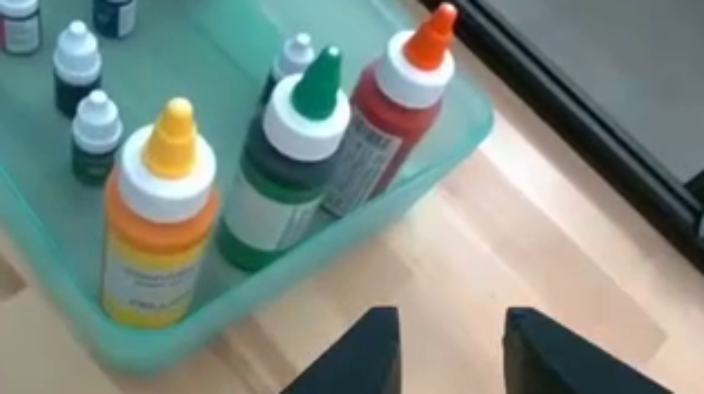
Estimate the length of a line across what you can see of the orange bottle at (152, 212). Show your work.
Real size ≈ 3.2 cm
Endpoints: (104, 210), (216, 215)
Size in the image = √((216 − 104)² + (215 − 210)²) = 112 px
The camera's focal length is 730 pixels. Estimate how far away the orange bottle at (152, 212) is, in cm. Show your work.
Distance from the camera = focal length × real size / size in the image = 730 × 3.2 / 112 = 20.9 cm
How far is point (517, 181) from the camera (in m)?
0.391
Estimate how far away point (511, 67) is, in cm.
42.2
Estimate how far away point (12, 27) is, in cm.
29.7
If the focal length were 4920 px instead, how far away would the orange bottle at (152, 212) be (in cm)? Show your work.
Distance from the camera = focal length × real size / size in the image = 4920 × 3.2 / 112 = 140.6 cm
